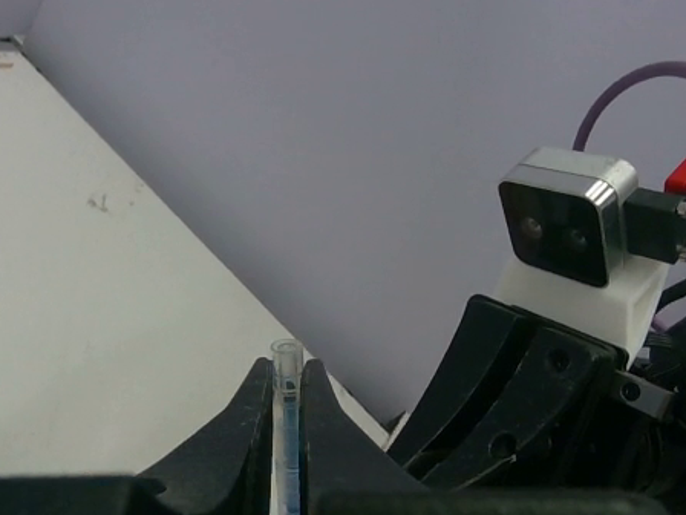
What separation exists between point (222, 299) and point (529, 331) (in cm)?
53.9

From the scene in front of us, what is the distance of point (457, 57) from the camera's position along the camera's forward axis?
0.652 meters

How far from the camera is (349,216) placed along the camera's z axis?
0.740 metres

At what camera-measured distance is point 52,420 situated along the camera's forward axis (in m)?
0.464

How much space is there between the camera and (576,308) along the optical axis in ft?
0.712

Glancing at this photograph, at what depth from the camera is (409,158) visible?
27.43 inches

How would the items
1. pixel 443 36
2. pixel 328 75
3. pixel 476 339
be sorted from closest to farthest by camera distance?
pixel 476 339, pixel 443 36, pixel 328 75

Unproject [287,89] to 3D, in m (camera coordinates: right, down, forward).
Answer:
(-0.067, -0.198, 0.724)

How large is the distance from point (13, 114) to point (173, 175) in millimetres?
204

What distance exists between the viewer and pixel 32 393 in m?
0.469

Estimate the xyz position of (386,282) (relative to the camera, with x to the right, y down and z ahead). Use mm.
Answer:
(53, 32, 746)

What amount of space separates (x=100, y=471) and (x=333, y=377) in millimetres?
346

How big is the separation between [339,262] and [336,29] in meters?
0.271

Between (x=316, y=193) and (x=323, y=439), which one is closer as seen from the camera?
(x=323, y=439)

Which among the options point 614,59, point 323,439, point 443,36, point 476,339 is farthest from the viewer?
point 443,36

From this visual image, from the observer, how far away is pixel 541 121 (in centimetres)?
64.0

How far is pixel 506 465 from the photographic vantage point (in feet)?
0.610

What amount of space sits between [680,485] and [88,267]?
54.2cm

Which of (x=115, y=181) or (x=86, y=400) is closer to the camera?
(x=86, y=400)

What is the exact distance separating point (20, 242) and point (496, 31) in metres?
0.521

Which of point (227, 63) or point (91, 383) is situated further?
point (227, 63)

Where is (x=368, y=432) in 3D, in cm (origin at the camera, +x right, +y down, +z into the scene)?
(3.1, 21.6, 72.1)

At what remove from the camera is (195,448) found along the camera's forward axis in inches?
3.48
